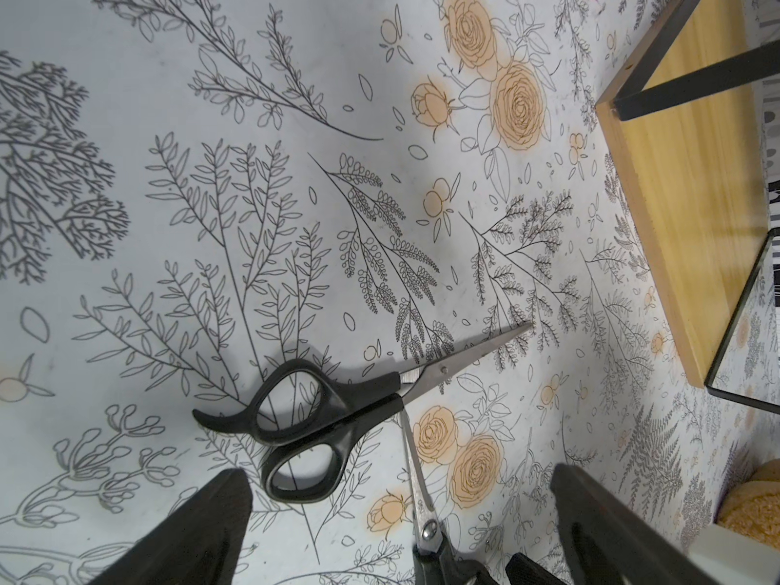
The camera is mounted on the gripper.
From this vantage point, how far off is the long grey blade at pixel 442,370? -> 0.15 meters from the camera.
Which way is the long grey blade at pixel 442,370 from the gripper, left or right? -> Right.
